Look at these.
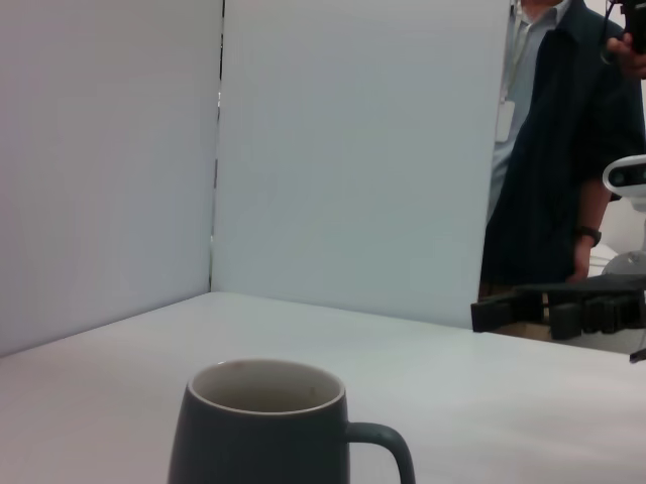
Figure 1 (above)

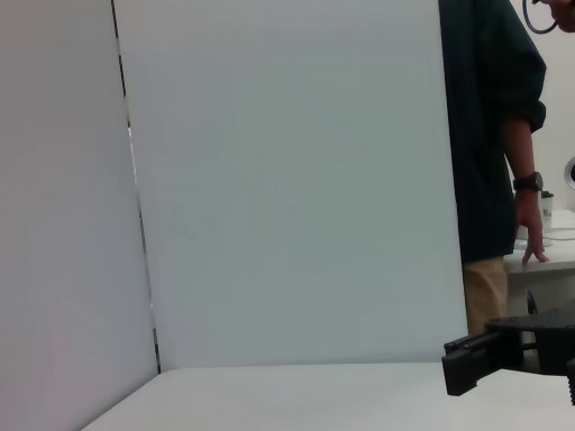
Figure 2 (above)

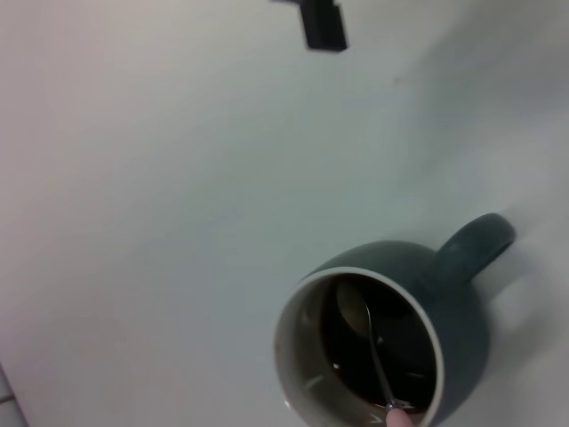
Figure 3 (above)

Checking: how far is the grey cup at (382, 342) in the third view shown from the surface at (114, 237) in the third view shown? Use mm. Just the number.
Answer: 227
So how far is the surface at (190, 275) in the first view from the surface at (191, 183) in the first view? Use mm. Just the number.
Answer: 133
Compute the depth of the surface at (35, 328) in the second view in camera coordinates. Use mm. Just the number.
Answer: 666
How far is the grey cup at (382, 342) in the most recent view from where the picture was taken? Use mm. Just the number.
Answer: 289
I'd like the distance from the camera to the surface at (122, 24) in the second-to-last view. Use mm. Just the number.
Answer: 858
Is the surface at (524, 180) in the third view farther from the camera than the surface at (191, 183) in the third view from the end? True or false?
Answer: False.
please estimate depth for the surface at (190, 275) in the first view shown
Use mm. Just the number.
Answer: 880
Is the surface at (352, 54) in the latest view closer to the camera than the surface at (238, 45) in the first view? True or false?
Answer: True.
